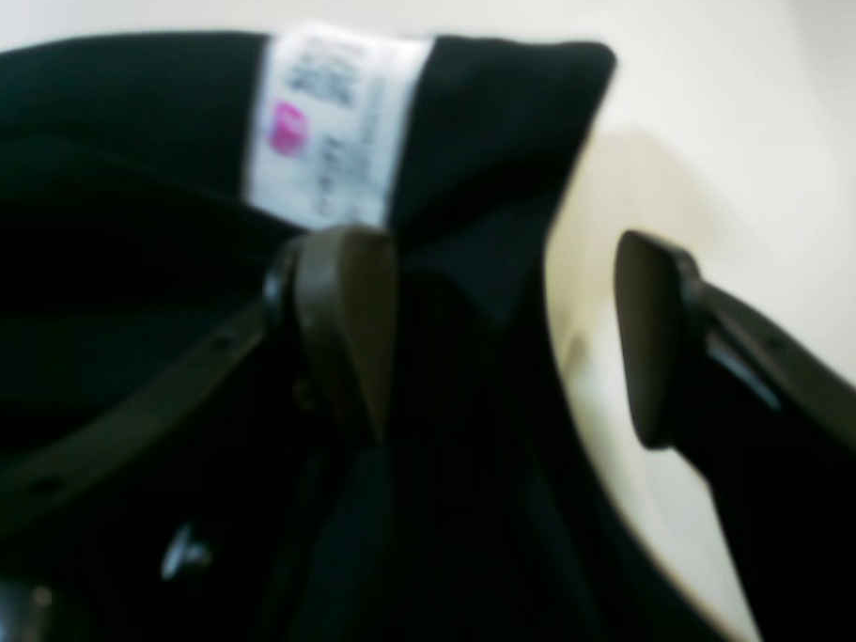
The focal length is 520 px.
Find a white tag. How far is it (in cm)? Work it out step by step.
Position in the image: (337, 74)
Endpoints: (256, 111), (404, 141)
Apparent span = √((404 - 256)² + (141 - 111)²) = 151 px
Physical span ≈ 3.2 cm
Depth = focal length × physical span / apparent span = 520 × 3.2 / 151 = 11.0 cm
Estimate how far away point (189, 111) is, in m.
0.103
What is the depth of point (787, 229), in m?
0.144
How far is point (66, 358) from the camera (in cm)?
11.1
